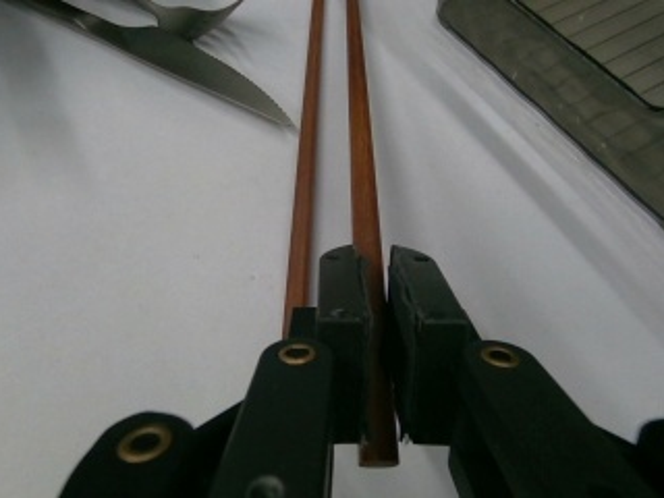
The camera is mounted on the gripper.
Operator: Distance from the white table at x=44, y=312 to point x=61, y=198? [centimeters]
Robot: 4.8 centimeters.
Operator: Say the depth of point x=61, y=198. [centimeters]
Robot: 17.4 centimeters.
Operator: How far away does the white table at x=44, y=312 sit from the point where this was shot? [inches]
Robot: 6.0 inches.
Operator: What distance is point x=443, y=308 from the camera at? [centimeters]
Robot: 7.4 centimeters.
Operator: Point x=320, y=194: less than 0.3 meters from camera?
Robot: Yes.
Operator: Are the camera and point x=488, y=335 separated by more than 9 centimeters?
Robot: Yes.
